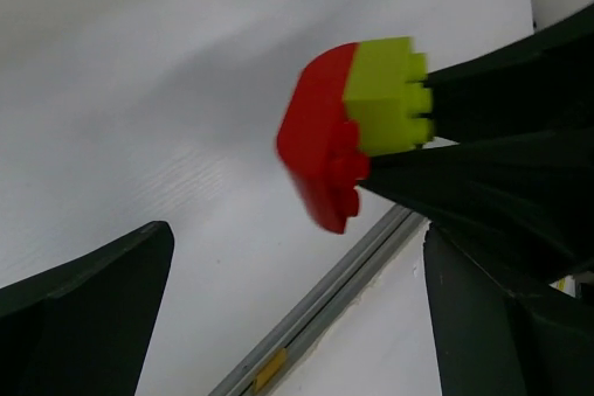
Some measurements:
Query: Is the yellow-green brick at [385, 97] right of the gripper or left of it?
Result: right
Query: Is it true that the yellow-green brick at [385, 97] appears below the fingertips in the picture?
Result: no
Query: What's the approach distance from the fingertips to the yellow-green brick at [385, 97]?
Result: 3.3 cm
